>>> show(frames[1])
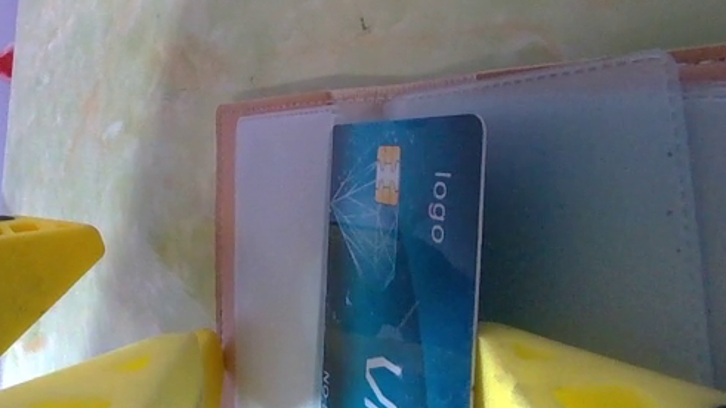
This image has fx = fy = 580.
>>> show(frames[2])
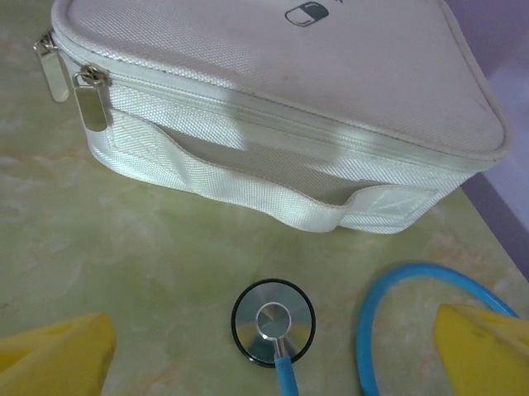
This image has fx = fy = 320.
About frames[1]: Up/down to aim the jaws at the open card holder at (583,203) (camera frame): up
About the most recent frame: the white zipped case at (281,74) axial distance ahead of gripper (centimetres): 10.1
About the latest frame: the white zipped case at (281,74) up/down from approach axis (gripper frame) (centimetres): up by 6.1
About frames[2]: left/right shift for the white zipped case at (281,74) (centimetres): right by 0.5
